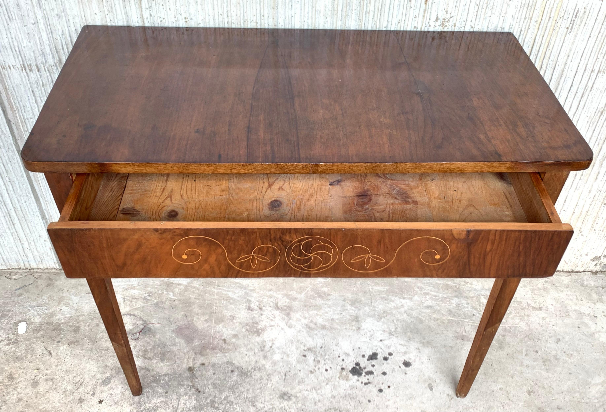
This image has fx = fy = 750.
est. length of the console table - 102 cm.
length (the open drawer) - 92 cm.
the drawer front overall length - 87 cm.
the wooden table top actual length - 94 cm.
